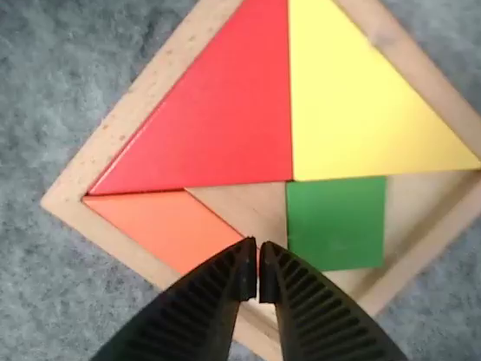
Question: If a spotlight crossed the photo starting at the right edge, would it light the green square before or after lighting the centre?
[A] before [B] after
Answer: [A]

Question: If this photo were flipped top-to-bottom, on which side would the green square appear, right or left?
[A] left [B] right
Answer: [B]

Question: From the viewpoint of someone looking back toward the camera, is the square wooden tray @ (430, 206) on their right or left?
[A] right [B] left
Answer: [B]

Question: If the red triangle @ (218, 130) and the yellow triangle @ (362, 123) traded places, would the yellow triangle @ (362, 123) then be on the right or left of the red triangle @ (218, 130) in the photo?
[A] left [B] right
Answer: [A]

